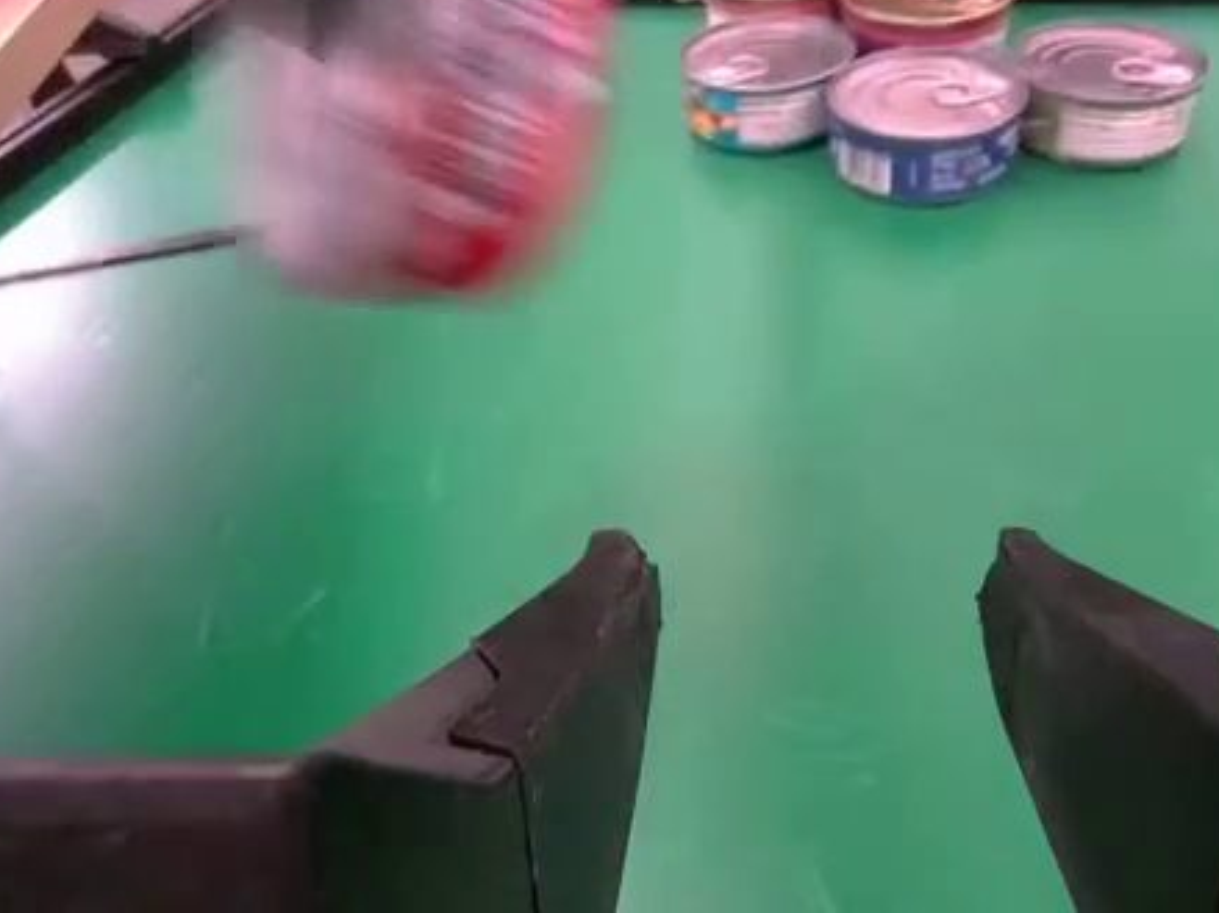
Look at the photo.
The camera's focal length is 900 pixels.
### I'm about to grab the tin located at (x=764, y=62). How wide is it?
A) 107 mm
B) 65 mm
B) 65 mm

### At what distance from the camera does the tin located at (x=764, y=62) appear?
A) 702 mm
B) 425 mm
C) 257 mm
B) 425 mm

